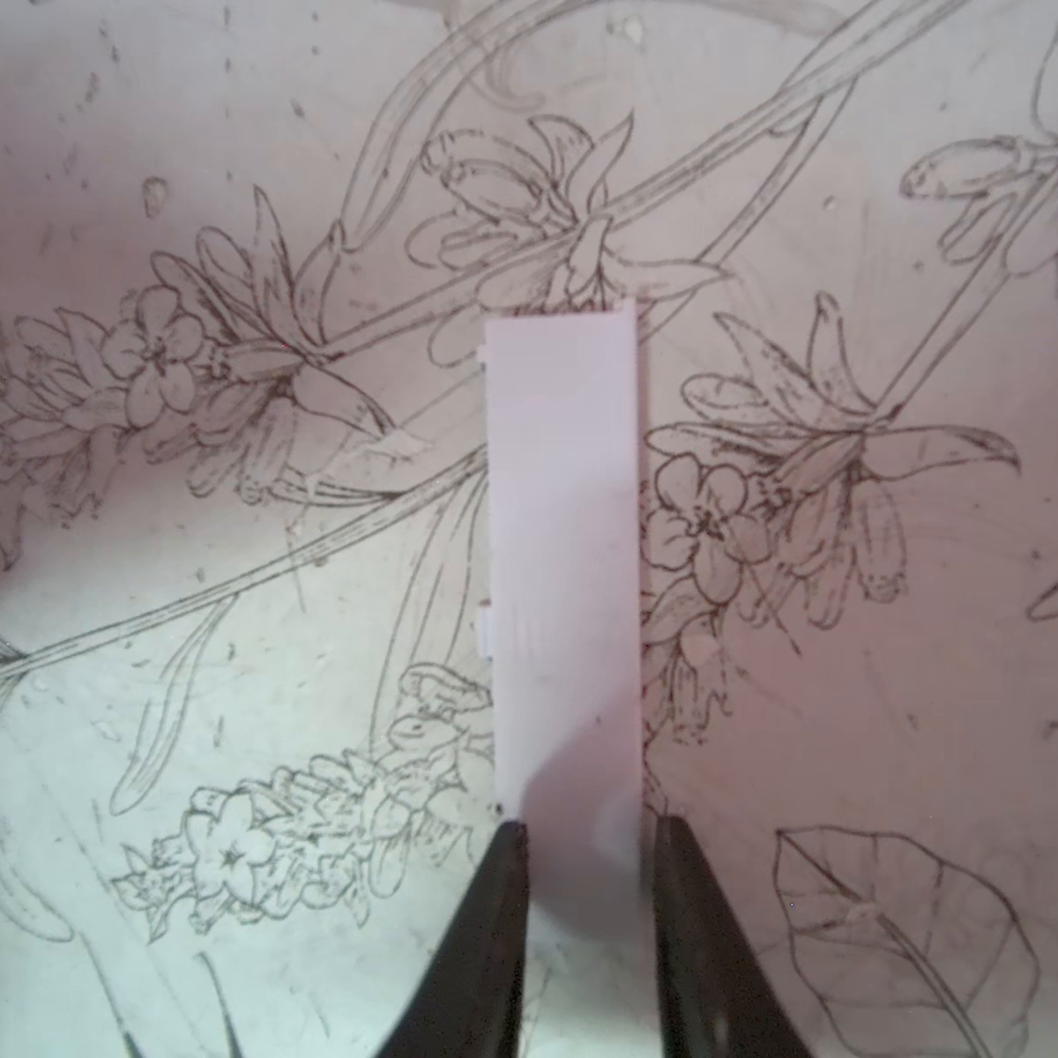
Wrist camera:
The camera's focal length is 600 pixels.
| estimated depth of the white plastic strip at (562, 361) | 10 cm |
